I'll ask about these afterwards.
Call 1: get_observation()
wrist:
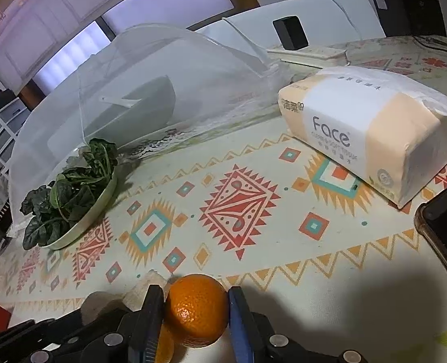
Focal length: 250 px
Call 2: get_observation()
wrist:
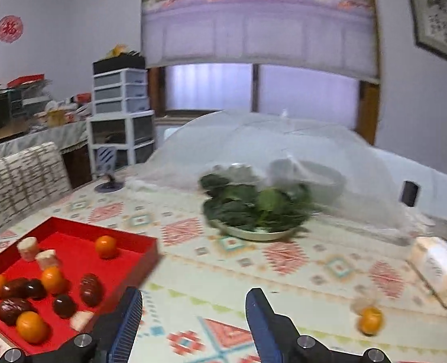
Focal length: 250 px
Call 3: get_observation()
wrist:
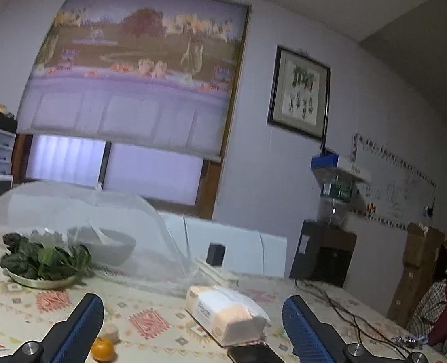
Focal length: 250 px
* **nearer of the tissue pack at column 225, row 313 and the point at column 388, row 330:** the tissue pack at column 225, row 313
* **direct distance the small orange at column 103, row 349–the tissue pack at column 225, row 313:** 19.5cm
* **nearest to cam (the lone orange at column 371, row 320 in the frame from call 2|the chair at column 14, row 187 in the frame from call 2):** the lone orange
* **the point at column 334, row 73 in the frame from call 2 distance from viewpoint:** 123.2cm
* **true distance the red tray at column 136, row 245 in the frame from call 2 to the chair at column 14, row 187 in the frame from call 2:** 54.2cm
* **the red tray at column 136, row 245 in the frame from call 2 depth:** 33.8cm
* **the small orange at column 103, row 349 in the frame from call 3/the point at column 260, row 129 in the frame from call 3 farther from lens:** the point at column 260, row 129 in the frame from call 3
